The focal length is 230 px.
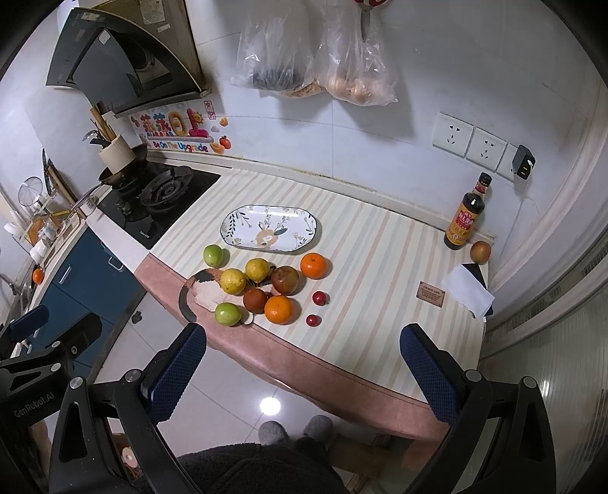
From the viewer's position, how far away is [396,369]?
419mm

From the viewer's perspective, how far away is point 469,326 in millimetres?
444

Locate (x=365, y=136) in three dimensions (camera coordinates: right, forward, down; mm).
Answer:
(162, 531, -312)

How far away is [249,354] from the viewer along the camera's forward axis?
1.526 feet

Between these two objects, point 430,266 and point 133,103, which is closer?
point 430,266

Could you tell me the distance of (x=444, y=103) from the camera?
35.0 cm

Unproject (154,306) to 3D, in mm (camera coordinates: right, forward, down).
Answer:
(-1031, 1385, 337)

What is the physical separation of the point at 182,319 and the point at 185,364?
0.533m

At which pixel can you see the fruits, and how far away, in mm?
(256, 301), 490 mm

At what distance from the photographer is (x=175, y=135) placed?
2.852ft

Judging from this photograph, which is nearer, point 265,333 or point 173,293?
point 265,333

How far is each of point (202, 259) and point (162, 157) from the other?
84.5 centimetres

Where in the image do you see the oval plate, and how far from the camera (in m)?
(232, 224), 0.664 m

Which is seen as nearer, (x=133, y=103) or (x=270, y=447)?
(x=270, y=447)

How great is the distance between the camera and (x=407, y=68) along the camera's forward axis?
331 mm

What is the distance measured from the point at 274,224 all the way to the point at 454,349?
0.571 m

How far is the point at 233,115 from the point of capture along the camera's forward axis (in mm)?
655

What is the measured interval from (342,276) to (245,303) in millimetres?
235

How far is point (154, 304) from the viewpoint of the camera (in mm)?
1400
